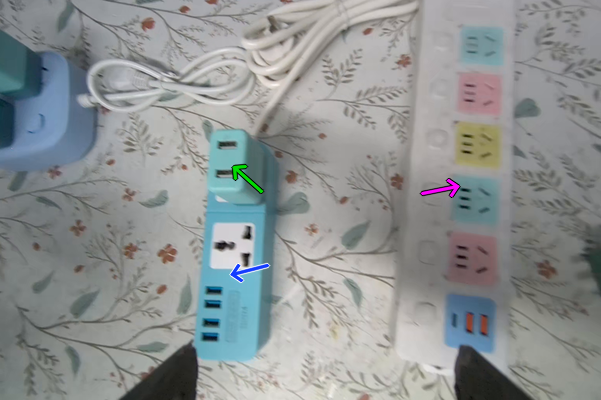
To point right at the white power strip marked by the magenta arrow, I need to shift 102 mm to the right and 13 mm up.
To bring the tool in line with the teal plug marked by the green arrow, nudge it left.
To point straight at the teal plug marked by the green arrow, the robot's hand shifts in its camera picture up.
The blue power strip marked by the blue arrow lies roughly 129 mm from the fingertips.
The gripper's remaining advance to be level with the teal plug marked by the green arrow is 100 mm.
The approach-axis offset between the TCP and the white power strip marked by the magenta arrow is 126 mm.
